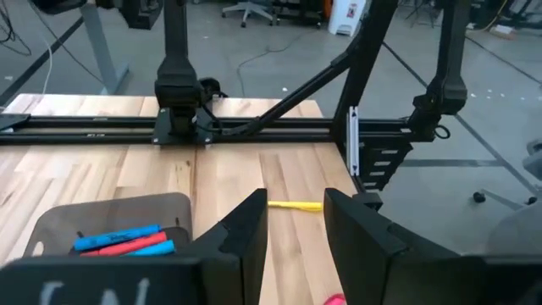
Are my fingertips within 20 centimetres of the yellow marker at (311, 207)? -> no
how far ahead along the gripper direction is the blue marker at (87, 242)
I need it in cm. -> 23.6 centimetres
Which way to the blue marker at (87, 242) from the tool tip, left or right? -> left
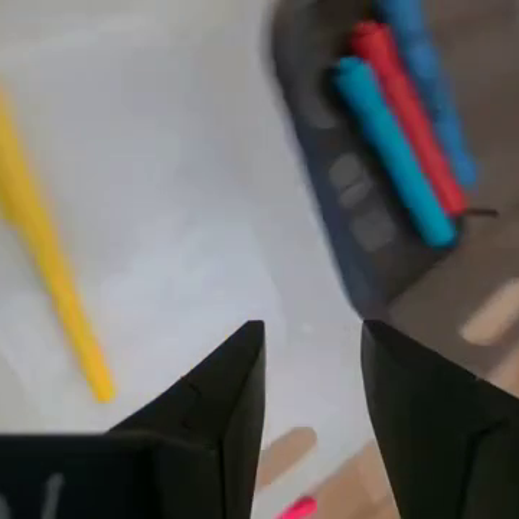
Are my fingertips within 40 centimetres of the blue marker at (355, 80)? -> yes
